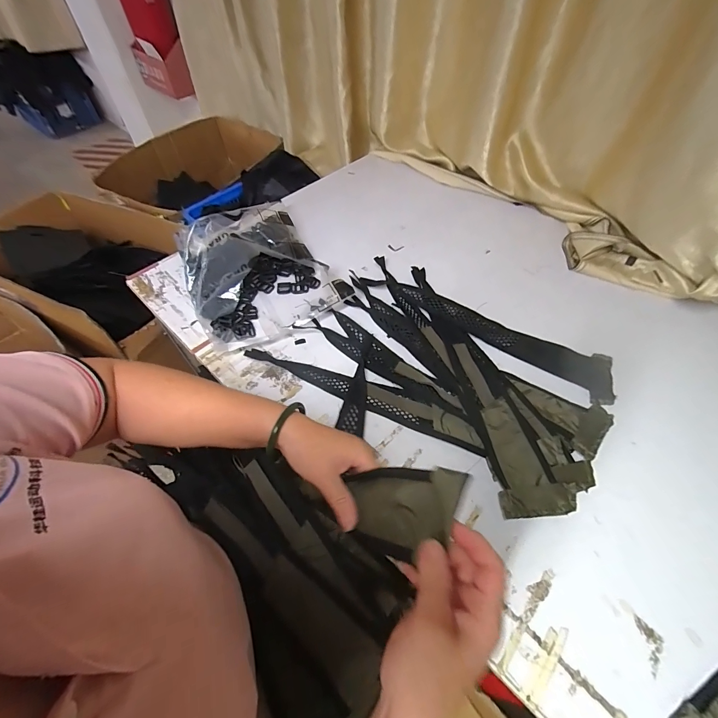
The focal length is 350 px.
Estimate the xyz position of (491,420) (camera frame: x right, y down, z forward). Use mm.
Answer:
(191, 88, 501)

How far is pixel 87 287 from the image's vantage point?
3.661 feet

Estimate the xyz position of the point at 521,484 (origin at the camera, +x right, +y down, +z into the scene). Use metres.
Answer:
(0.216, 0.167, 0.461)

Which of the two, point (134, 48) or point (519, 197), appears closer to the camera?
point (519, 197)

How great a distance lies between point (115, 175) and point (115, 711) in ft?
5.519

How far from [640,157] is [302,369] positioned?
0.706 m

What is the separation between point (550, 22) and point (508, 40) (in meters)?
0.089

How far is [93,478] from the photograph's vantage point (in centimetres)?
26.5

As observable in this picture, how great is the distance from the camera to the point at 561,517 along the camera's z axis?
45.3 centimetres

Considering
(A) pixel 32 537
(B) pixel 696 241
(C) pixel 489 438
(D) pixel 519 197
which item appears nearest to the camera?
(A) pixel 32 537

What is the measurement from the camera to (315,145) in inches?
49.72

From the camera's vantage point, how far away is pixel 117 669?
0.191 m

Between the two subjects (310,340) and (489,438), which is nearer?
(489,438)

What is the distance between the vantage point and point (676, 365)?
590 mm

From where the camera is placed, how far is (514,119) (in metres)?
0.801

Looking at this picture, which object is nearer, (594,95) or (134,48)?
(594,95)

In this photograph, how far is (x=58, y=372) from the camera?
0.294 metres

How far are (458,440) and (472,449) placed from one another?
0.022 metres

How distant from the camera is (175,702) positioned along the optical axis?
0.206 meters

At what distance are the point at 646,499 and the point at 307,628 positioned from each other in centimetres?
45.8

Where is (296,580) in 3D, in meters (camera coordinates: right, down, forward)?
(-0.069, 0.244, 0.382)

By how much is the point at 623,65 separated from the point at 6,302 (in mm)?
1557

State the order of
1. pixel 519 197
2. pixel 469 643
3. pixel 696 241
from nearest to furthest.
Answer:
pixel 469 643 → pixel 696 241 → pixel 519 197
